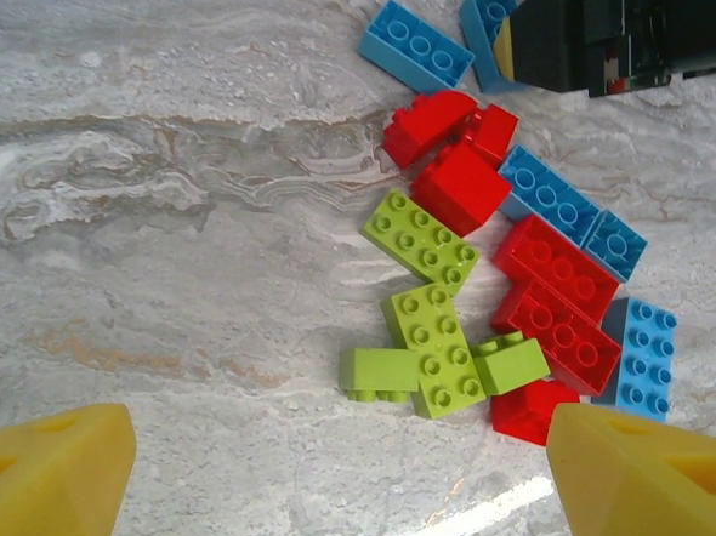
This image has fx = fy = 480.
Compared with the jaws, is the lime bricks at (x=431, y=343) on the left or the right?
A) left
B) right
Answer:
B)
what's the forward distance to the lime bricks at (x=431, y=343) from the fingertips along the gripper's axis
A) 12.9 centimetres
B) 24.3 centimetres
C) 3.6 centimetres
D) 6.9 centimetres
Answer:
A)
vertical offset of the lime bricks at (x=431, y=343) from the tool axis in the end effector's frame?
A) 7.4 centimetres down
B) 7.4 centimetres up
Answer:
A)
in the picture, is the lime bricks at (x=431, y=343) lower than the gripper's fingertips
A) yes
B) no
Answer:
B)
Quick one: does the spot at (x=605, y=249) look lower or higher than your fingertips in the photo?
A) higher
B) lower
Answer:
A)
